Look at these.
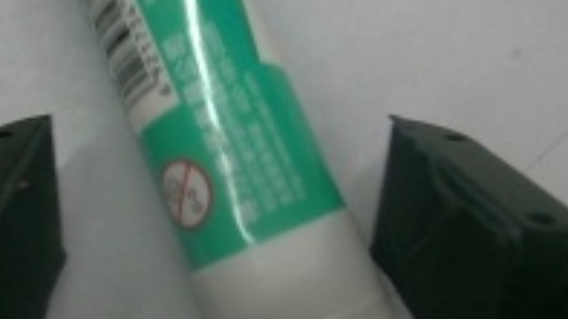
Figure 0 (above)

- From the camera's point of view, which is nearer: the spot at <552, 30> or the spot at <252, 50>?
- The spot at <252, 50>.
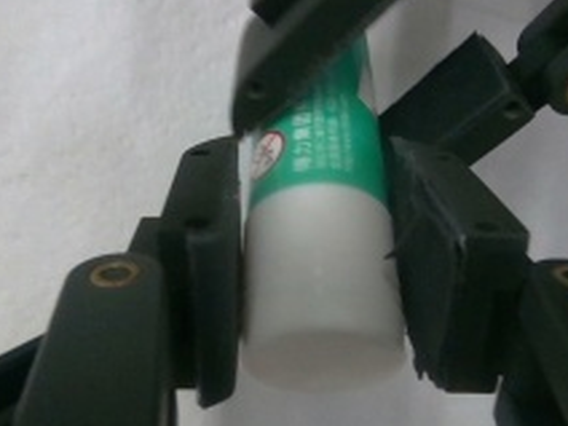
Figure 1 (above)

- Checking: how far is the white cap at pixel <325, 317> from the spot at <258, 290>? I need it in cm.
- 1.2 cm.
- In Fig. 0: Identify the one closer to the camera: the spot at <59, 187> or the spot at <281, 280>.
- The spot at <281, 280>.
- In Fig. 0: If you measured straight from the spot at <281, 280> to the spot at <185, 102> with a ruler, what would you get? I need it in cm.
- 2.7 cm.
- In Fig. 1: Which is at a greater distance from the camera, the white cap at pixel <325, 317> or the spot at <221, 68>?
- The spot at <221, 68>.
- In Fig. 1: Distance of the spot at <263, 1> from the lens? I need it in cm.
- 10.0 cm.
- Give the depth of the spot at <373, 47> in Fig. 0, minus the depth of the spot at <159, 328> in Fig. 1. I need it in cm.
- 4.8 cm.
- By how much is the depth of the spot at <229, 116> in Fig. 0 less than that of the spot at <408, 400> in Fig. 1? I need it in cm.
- 5.5 cm.
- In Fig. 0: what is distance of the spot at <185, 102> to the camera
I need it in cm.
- 8.6 cm.
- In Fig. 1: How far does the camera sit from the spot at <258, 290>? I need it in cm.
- 9.1 cm.
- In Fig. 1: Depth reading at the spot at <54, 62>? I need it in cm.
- 14.8 cm.
